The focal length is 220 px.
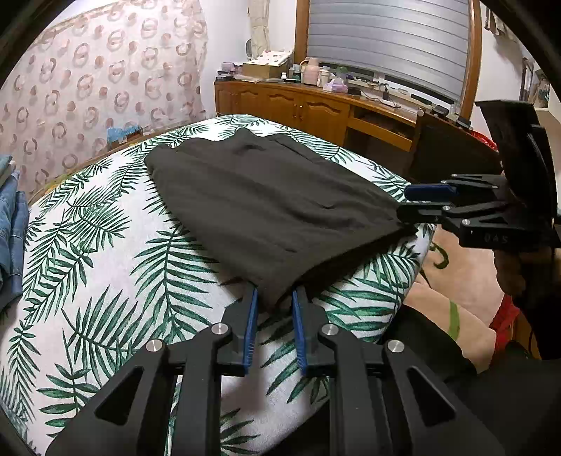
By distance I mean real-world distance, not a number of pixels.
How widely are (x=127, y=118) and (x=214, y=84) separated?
89.8cm

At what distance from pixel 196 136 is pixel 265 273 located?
1.057 ft

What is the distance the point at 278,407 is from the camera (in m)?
0.09

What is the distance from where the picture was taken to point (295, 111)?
133.1 centimetres

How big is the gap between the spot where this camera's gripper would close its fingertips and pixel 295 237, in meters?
0.04

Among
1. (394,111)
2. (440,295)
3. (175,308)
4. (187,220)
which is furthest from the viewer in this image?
(394,111)

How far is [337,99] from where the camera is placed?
3.524 feet

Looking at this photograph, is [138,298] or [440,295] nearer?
[138,298]

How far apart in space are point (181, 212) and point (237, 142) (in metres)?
0.15

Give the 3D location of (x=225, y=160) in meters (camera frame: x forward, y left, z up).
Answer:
(0.232, 0.057, 0.086)

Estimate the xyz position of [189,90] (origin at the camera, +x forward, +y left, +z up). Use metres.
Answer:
(1.555, 0.784, 1.337)

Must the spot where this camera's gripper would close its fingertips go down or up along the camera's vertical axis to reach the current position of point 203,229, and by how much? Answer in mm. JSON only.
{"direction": "up", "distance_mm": 39}

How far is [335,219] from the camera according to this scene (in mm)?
174

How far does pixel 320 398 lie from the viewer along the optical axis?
9.0 centimetres

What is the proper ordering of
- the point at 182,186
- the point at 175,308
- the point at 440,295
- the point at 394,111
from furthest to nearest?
the point at 394,111 > the point at 440,295 > the point at 182,186 > the point at 175,308

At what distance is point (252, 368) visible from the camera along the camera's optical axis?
4.06 inches

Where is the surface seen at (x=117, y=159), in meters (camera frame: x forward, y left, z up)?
(0.279, 0.267, 0.129)

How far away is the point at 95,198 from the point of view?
0.21 m

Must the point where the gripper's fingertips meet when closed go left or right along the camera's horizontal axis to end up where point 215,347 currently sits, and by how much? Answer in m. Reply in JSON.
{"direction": "left", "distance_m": 0.021}

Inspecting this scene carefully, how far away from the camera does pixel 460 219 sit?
0.422 feet

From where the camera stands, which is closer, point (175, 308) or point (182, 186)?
point (175, 308)

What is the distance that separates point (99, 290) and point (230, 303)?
10.8 centimetres

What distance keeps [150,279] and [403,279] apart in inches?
7.70

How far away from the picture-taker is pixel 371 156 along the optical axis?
1.43 metres

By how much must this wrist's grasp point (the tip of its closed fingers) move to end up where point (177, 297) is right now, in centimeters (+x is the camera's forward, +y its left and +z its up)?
(0.1, 6.5, -0.6)

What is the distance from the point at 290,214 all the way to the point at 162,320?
0.415 feet

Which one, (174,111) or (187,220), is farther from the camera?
(174,111)
